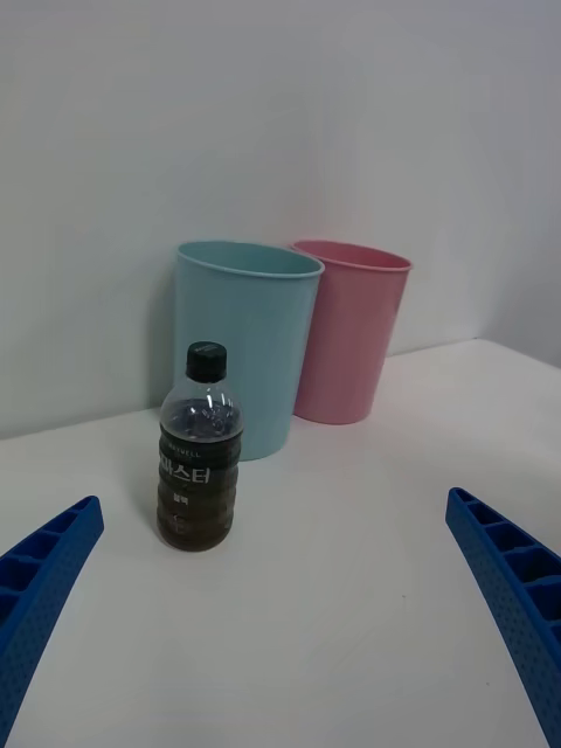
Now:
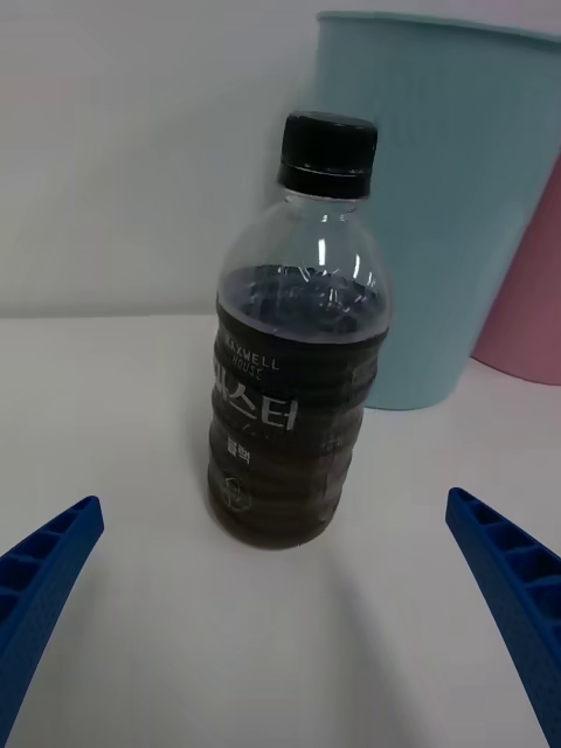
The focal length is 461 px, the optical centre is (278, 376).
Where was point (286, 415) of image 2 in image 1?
[204, 476]
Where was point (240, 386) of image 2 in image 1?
[180, 466]
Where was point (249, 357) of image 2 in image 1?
[184, 452]
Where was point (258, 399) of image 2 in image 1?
[190, 471]
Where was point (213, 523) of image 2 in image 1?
[165, 546]
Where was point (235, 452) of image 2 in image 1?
[179, 500]
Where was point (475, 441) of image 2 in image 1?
[301, 468]
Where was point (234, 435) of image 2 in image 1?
[177, 491]
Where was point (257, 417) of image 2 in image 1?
[190, 480]
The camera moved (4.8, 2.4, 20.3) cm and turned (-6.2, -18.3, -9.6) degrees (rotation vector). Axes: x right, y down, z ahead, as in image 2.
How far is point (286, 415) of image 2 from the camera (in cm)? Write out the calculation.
In image 1: (204, 476)
Lens distortion: small
Corrected for the turn = (204, 476) rotated by (6.2, 18.3, 9.6) degrees = (341, 423)
Shift in x = 341 − 286 = 55 px
Pixels from centre = 341 − 278 = 63 px
Depth = (focal length × move right − pixels from centre × move ahead) / shift = (461 × 4.8 − 63 × 20.3) / 55 = (2212.8 − 1278.9) / 55 = 933.9 / 55 = 17.0 cm
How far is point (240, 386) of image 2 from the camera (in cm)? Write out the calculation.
In image 1: (180, 466)
Lens distortion: small
Corrected for the turn = (180, 466) rotated by (6.2, 18.3, 9.6) degrees = (320, 409)
Shift in x = 320 − 240 = 80 px
Pixels from centre = 320 − 278 = 42 px
Depth = (focal length × move right − pixels from centre × move ahead) / shift = (461 × 4.8 − 42 × 20.3) / 80 = (2212.8 − 852.6) / 80 = 1360.2 / 80 = 17.0 cm
